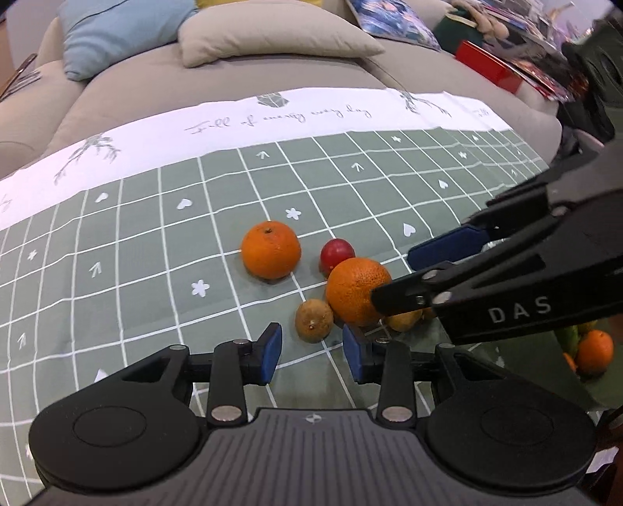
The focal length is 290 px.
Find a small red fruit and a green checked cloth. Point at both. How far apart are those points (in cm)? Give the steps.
Small red fruit: at (337, 253), depth ≈ 21.2 cm
Green checked cloth: at (156, 241), depth ≈ 22.8 cm
Gap in the image plane ≈ 15.5 cm
Depth gap = 22.8 − 21.2 = 1.6 cm
Distance = √(gap in the image plane² + depth gap²) = √(15.5² + 1.6²) = 15.6 cm
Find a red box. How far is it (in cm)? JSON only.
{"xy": [487, 66], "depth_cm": 72.7}
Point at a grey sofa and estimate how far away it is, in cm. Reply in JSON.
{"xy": [234, 90], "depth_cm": 41.6}
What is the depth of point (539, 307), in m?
0.06
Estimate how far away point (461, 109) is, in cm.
50.0
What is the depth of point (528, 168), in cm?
40.1
